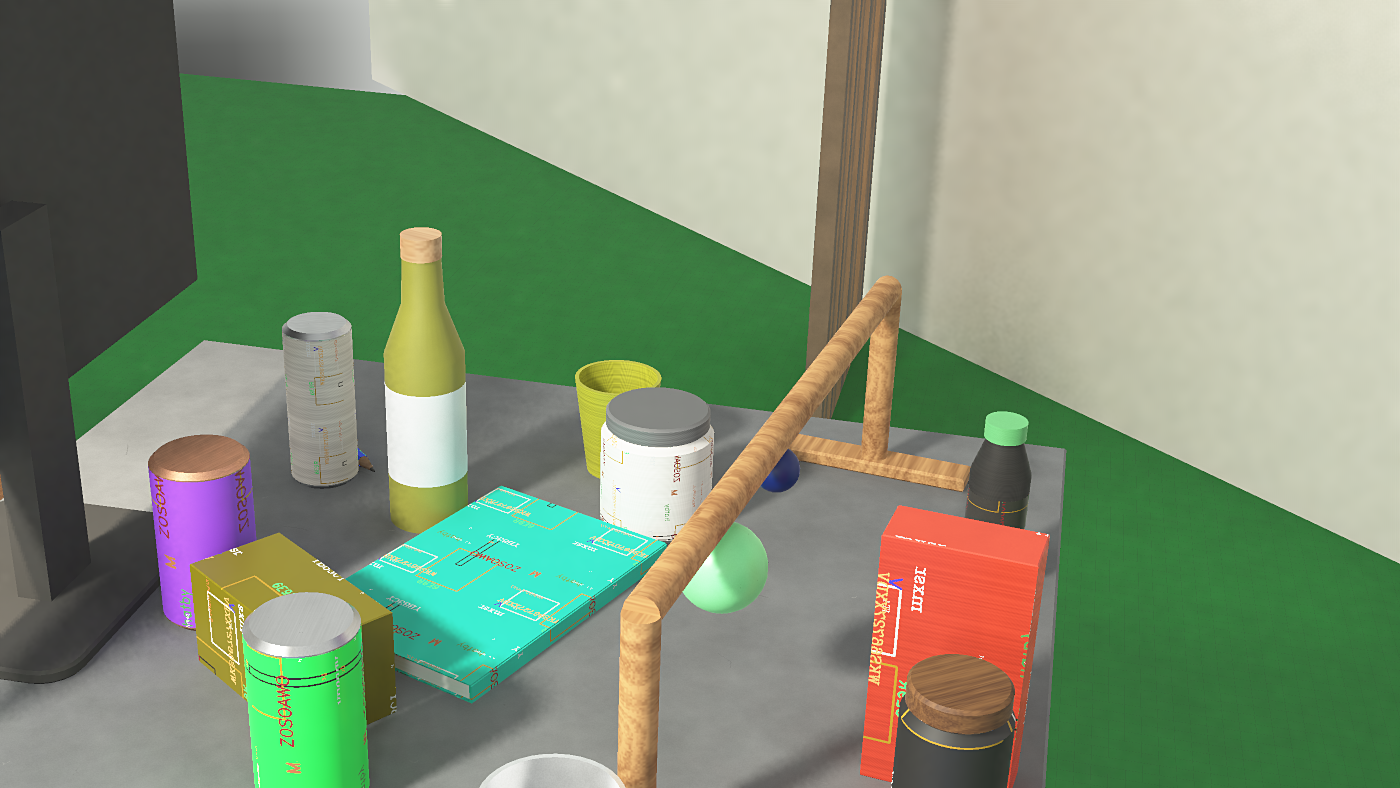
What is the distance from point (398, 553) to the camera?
4.158 feet

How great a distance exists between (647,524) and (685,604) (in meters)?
0.088

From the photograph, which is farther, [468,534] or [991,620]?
[468,534]

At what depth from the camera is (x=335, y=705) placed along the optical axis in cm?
97.7

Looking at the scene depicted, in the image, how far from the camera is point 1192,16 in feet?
10.426

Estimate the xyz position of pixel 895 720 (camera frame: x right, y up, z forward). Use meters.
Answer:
(0.118, -0.197, 1.045)

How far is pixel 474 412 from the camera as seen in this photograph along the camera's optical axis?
4.998 feet

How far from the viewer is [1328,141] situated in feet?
9.879

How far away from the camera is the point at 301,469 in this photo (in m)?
1.376

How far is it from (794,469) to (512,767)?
1.049 ft

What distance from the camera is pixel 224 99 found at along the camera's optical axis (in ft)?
18.322

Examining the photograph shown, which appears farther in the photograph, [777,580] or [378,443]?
[378,443]

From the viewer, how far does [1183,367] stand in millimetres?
3377

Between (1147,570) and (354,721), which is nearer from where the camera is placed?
(354,721)

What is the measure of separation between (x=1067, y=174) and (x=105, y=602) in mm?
2643

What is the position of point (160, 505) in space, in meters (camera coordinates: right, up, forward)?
(-0.358, -0.074, 1.152)

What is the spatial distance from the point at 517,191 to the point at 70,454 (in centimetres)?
368.2

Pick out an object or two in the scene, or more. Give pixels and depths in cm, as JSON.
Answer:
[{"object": "can", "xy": [306, 693], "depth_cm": 96.5}]
